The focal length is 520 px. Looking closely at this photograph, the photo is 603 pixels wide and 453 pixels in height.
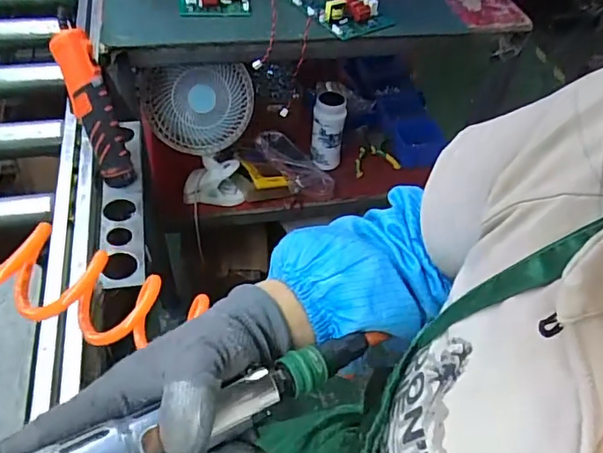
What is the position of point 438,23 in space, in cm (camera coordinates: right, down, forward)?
(23.9, -35.3, 90.0)

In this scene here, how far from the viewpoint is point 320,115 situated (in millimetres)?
1119

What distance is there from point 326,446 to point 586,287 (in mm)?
362

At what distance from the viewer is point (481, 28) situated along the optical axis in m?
0.923

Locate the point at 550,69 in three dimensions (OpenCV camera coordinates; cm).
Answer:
(111.2, -70.2, 230.8)

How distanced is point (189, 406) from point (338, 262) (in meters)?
0.150

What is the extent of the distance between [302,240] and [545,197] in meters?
0.174

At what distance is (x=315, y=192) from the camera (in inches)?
44.99

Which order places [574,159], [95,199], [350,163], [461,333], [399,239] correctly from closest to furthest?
[574,159] < [461,333] < [399,239] < [95,199] < [350,163]

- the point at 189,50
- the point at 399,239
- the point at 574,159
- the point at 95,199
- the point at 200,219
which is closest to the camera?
the point at 574,159

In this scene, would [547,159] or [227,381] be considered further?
[227,381]

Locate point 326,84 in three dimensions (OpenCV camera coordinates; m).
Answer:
(0.061, -0.350, 1.274)

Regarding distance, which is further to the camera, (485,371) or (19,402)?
(19,402)

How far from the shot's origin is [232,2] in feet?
2.822

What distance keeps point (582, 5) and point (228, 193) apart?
2.164 m

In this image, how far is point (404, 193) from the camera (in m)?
0.413

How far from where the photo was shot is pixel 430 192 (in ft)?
1.162

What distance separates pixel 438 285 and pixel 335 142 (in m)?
0.826

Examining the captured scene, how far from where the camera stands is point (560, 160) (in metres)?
0.239

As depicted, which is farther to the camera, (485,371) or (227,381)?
(227,381)

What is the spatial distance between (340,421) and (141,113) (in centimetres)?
67.1

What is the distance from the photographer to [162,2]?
85.6 cm

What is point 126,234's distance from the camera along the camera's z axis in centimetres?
61.8
